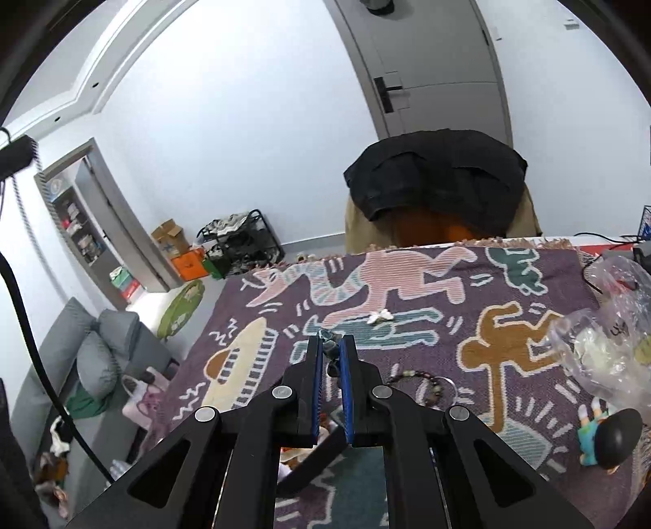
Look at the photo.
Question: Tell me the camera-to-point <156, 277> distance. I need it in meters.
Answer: 2.507 meters

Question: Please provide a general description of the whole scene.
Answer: The camera overlooks a surface covered by a purple cloth with animal and dinosaur designs, on which a clear plastic bag and several small objects rest. Beyond it are a chair draped with a dark garment, a closed grey door and white walls. To the left are a grey sofa with cushions and an open doorway leading to another area.

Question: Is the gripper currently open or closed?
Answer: The gripper appears to be closed, with its two fingers close together.

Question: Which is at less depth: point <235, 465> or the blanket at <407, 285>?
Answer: Point <235, 465>

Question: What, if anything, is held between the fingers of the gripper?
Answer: Nothing appears to be held.

